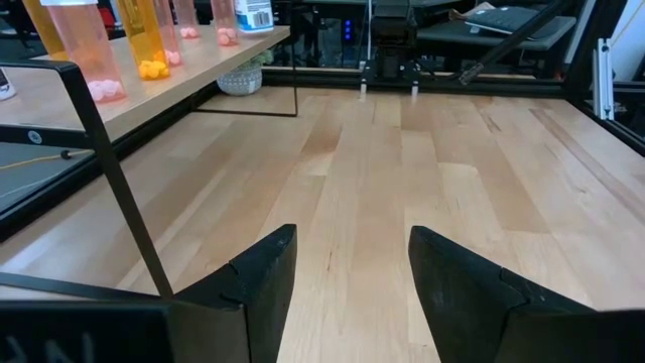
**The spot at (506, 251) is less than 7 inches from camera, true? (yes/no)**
No.

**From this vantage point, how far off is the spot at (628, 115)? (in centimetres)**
64.6 centimetres.

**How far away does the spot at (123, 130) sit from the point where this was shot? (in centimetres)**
19.4 centimetres.

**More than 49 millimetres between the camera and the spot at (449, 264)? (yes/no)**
Yes.

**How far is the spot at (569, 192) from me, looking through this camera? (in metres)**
0.379 metres.

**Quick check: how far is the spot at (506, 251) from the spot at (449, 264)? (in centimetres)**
26.4 centimetres.

